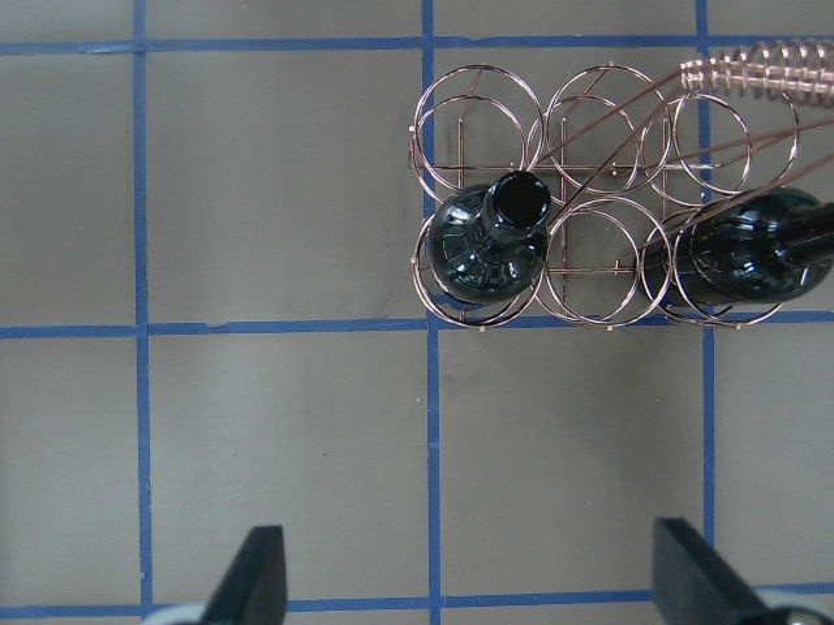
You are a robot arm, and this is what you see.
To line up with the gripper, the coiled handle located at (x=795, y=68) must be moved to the left in this image.
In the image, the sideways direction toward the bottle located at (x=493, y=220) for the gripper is right.
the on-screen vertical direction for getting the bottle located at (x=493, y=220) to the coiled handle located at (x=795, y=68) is up
